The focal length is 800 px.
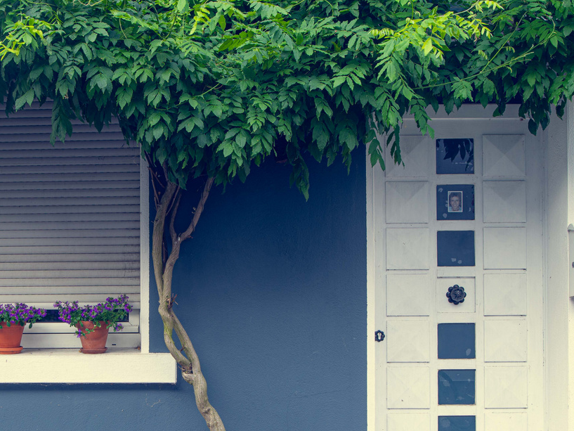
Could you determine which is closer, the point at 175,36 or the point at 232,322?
the point at 175,36

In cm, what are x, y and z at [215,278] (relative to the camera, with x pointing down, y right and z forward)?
(38, -44, 485)

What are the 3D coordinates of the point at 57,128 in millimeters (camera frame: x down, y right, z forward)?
(-456, -1203, 4120)

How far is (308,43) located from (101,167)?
162 centimetres

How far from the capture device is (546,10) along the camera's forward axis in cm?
440

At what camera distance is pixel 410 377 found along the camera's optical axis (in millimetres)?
5239

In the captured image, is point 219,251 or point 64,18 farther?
point 219,251

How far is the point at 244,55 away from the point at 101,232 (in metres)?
1.59

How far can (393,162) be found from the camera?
5.28m

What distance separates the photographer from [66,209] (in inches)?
196

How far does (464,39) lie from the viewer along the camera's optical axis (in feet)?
13.7

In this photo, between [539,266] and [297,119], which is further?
[539,266]

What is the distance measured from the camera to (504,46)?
4.47 meters

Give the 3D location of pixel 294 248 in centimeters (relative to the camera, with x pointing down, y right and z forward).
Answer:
(21, 4, 492)

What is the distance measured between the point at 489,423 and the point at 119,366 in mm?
2412

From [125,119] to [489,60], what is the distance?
1.99m

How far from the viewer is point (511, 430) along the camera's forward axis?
524 cm

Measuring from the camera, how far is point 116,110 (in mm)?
4183

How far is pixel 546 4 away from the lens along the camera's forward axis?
445 centimetres

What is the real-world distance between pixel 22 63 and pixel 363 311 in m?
2.44

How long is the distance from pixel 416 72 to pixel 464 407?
2.26 meters
